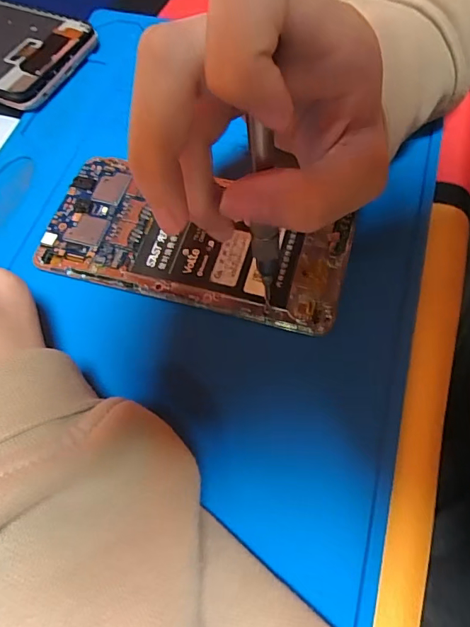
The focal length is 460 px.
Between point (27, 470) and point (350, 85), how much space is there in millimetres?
137

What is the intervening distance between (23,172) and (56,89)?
6.1cm

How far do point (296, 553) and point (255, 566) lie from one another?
1.8 centimetres

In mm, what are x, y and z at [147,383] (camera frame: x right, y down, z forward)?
(-37, 29, 192)

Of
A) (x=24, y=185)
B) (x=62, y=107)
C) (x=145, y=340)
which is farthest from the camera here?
(x=62, y=107)

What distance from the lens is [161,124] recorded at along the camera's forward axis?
113mm

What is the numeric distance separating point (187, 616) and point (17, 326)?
0.106 meters

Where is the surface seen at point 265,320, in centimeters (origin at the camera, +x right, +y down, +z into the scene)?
(1.3, 0.3, 19.7)

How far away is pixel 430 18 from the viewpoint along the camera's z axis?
0.661 feet

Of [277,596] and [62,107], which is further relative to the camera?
[62,107]

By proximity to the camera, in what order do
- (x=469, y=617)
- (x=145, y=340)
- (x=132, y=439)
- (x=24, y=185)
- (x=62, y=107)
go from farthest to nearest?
(x=469, y=617)
(x=62, y=107)
(x=24, y=185)
(x=145, y=340)
(x=132, y=439)

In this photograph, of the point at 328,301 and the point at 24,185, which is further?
the point at 24,185

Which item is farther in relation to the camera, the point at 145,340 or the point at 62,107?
the point at 62,107

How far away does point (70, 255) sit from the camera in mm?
212

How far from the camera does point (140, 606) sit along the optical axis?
0.114 metres

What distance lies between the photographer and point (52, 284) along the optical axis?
0.701 feet

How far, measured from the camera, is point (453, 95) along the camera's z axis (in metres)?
0.215

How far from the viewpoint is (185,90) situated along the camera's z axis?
0.111m

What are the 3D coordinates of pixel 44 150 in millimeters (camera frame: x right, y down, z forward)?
(-105, -90, 252)

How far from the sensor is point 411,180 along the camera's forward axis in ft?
0.738

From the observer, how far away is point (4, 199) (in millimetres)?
236

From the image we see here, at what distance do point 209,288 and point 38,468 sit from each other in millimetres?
106

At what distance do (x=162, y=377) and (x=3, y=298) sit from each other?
68 mm
